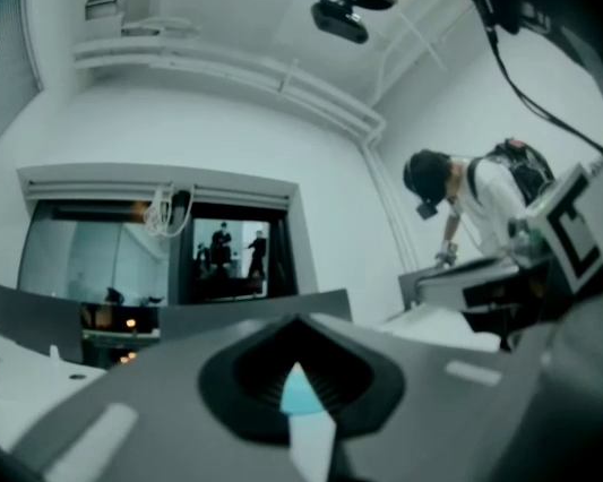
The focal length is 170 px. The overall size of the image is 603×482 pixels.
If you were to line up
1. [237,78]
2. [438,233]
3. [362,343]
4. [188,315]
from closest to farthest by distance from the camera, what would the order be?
[362,343] < [188,315] < [237,78] < [438,233]

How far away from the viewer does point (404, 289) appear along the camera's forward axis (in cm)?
98.4

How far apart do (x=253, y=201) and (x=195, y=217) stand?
46.5cm

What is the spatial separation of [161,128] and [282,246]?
1235 millimetres

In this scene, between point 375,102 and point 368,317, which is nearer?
point 368,317

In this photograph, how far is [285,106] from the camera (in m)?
1.550

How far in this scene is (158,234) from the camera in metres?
0.824

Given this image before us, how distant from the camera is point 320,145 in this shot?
1576 mm

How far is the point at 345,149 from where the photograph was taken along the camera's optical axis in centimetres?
180.2

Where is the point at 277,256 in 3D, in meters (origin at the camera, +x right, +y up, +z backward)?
(-0.189, -0.123, -1.341)

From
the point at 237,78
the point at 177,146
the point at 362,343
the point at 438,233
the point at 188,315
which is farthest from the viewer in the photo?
the point at 438,233

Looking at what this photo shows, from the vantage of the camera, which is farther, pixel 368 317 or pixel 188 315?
pixel 368 317

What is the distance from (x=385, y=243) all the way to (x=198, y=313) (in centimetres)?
149.8

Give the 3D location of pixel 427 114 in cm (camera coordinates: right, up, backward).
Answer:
(140.2, 136.1, -134.8)

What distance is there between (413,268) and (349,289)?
856 mm

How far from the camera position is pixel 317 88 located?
151.2 cm

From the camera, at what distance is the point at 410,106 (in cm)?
149.9

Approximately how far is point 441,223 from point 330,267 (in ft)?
4.218

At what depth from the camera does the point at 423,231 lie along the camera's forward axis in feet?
5.177

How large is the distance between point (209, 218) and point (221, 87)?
4.512 ft

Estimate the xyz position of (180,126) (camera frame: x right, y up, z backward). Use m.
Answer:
(-0.853, 0.806, -0.886)

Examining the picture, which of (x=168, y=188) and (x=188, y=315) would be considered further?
(x=168, y=188)

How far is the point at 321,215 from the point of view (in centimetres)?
118.9
